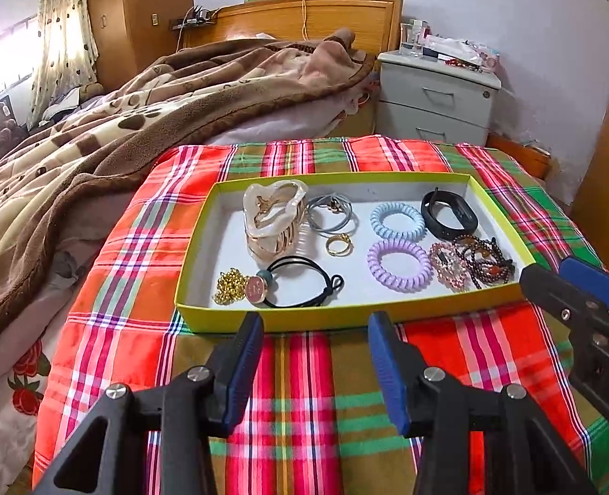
From where the picture was taken, the spot at pixel x=330, y=489 is about 5 inches away.
In camera coordinates, the black wristband at x=450, y=215 has a depth of 11 inches.
Of the brown blanket at x=85, y=142 and the white nightstand at x=436, y=103, the one nearer the lens is the brown blanket.
The picture puts the yellow-green tray at x=343, y=318 at a depth of 7 inches.
